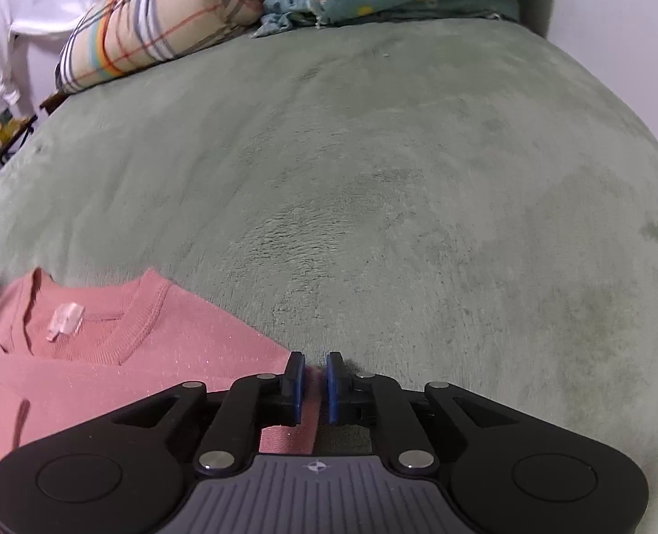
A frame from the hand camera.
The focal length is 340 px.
If I'm looking through this camera, how far away is the point at 210,358, in metres? Reply in plain English.
0.166 m from the camera.
What distance separates the point at 463,212 from the point at 215,462, in metres? Reply in plain English.
I'd say 0.205 m.
Which one's further back, the point at 238,68 or the point at 215,462? Reply in plain English.
The point at 238,68 sits farther back.
distance from the point at 210,358 to the point at 245,409, in metres? Reply in plain English.
Somewhere around 0.100 m.
Of the point at 147,90 and the point at 463,212, which one is farther from the camera? Reply in plain English.
The point at 147,90.
Which is at less depth: the point at 426,301 or the point at 245,409? Reply in plain English.
The point at 245,409 is closest.
